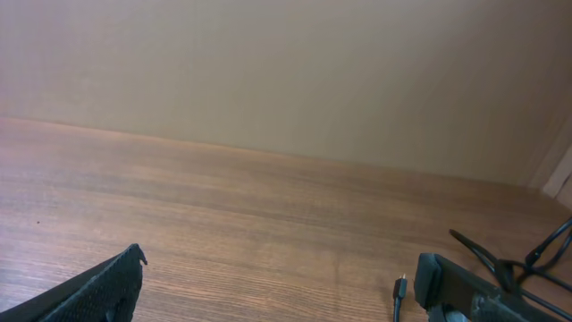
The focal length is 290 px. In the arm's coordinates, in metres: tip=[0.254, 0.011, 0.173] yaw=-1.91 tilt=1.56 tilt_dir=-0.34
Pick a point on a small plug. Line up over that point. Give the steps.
Small plug: pixel (399, 288)
Spot straight below the gripper: below the picture
Offset right in the picture ≈ 0.146 m
Offset up in the picture ≈ 0.153 m
Picture right, in the arm's axes = (cos(yaw), sin(yaw)) = (cos(-1.91), sin(-1.91)) = (-0.333, -0.943)
Picture up, in the arm's axes = (-sin(yaw), cos(yaw)) = (0.943, -0.333)
Move = offset right · picture right + offset up · picture up = 0.146 · (-0.333, -0.943) + 0.153 · (0.943, -0.333) = (0.096, -0.189) m
New position = tip + move = (0.254, 0.011) + (0.096, -0.189) = (0.350, -0.178) m
Distance to move = √(0.096² + (-0.189)²) = 0.212 m
Lined up before moving (within 0.02 m)? 0.212 ≥ 0.02, so no
